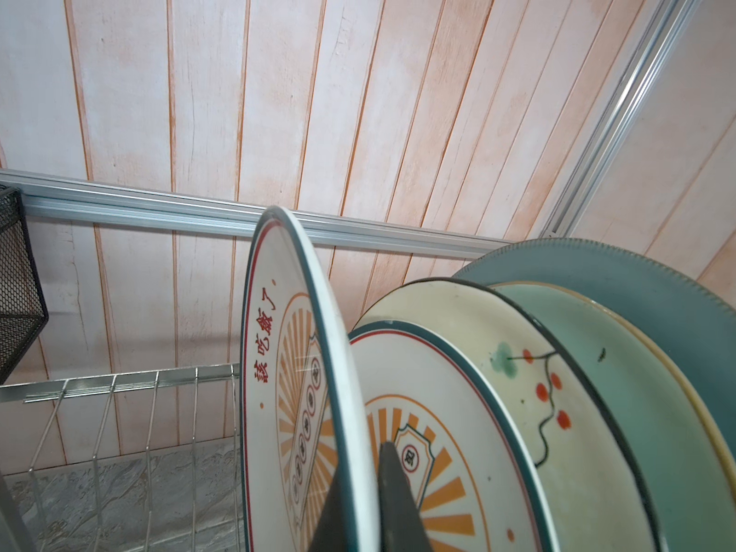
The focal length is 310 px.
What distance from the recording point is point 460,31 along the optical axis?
15.77 inches

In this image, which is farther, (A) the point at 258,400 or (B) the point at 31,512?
(B) the point at 31,512

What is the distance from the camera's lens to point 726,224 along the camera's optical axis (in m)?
0.421

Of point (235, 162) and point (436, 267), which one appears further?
point (436, 267)

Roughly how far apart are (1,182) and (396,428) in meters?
0.385

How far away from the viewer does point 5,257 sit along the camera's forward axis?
0.867 ft

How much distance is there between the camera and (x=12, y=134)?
0.290 metres

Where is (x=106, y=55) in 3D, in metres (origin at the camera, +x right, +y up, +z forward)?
(-0.244, 0.192, 0.293)

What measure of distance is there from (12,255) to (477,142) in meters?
0.551

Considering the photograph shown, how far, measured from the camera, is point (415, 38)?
0.386 meters

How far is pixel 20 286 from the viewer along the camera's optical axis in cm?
28.8

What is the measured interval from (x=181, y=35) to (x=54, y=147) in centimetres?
16.1

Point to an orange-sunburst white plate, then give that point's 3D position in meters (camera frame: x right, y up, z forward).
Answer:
(289, 382), at (-0.046, -0.059, 0.180)

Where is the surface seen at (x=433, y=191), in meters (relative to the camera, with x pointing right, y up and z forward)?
(0.102, 0.124, 0.491)

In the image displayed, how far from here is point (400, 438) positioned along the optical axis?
146 mm

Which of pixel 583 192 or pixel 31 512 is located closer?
pixel 31 512

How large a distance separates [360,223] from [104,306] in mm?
341

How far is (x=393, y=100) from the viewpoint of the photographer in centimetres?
41.0
